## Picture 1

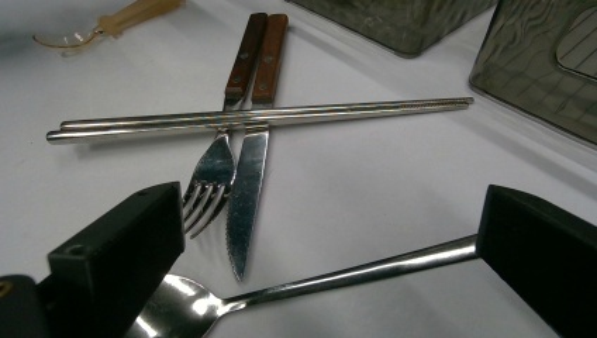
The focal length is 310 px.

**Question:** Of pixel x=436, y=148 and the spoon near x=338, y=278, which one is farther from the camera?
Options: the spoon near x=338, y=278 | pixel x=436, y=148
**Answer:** pixel x=436, y=148

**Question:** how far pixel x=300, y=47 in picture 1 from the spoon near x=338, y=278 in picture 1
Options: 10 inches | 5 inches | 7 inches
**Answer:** 7 inches

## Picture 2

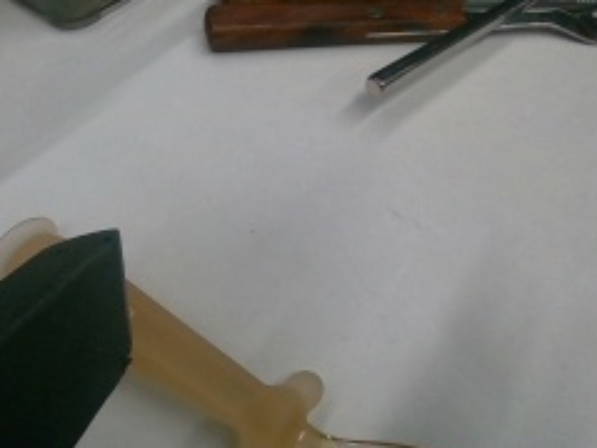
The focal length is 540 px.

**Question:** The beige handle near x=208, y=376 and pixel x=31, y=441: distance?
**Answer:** 2 inches

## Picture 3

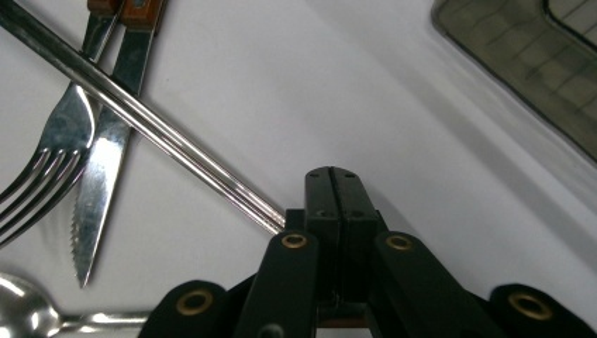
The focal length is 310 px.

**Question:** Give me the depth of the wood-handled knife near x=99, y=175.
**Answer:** 5 inches

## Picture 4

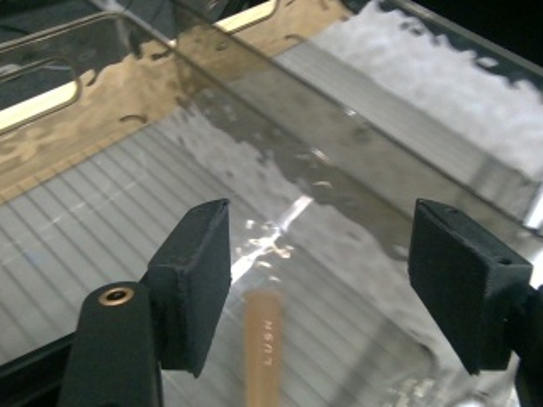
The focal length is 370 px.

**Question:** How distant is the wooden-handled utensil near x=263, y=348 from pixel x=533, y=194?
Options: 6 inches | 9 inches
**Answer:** 9 inches

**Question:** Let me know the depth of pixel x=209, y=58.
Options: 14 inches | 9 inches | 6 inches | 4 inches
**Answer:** 9 inches

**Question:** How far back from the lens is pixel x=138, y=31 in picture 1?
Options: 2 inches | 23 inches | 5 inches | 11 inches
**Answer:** 11 inches

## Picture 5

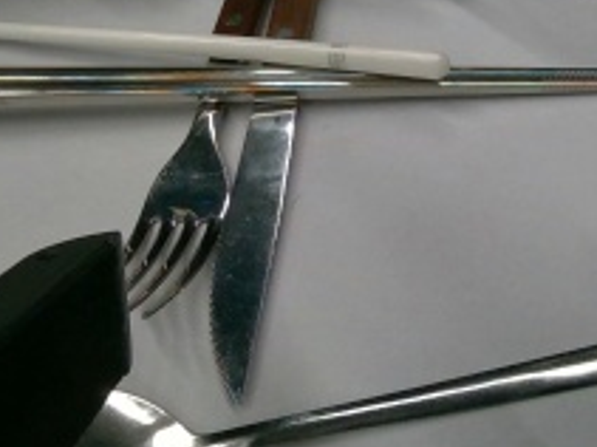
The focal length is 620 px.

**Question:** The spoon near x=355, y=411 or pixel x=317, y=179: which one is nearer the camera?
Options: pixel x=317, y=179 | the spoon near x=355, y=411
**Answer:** the spoon near x=355, y=411

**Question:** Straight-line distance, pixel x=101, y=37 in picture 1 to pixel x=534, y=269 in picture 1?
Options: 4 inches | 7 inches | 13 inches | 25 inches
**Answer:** 13 inches

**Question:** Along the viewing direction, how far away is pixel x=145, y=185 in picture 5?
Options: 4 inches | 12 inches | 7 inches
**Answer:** 7 inches

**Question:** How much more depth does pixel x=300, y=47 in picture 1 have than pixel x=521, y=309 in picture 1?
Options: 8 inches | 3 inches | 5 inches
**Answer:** 5 inches

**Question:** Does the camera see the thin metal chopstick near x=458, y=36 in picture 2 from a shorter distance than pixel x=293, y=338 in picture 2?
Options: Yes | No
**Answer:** No

